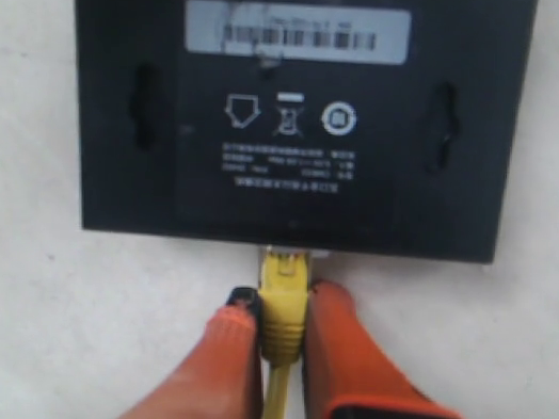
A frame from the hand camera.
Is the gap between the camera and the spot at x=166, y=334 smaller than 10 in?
yes
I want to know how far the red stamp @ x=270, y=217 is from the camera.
not found
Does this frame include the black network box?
yes
